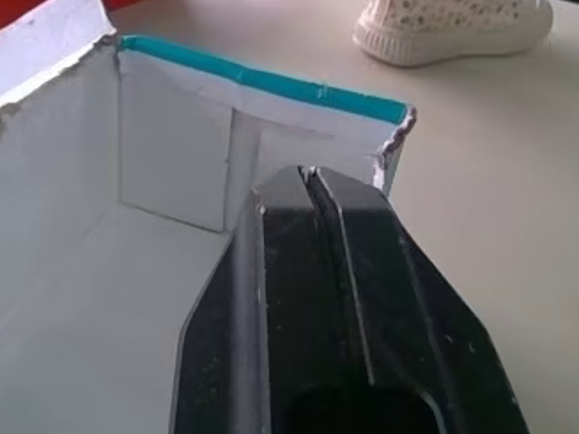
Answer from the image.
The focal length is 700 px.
Distance from camera to point (15, 381): does it exceed 55 centimeters?
no

What is the depth value of point (358, 156) (cm)? Reply in plain English.
Approximately 27.7 centimeters.

Where along the depth axis is point (443, 57), counting from the camera (cm)? Reply in plain English.
51.5 centimeters from the camera.

So how far away from us is point (316, 62) in this picture (cm)? Reply in plain English.
About 49.2 centimeters.

